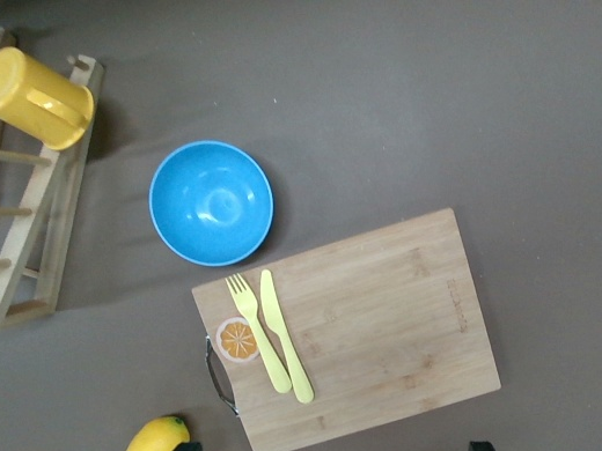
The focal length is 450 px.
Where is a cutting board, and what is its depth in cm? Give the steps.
Position in the image: (373, 324)
Endpoints: (227, 371), (476, 299)
Apparent size = √((476 - 227)² + (371 - 299)²) = 259 px
Real size ≈ 31.8 cm
Depth = focal length × real size / apparent size = 450 × 31.8 / 259 = 55.3 cm
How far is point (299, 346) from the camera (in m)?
0.55
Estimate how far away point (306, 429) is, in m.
0.57
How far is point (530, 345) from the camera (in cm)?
57.0
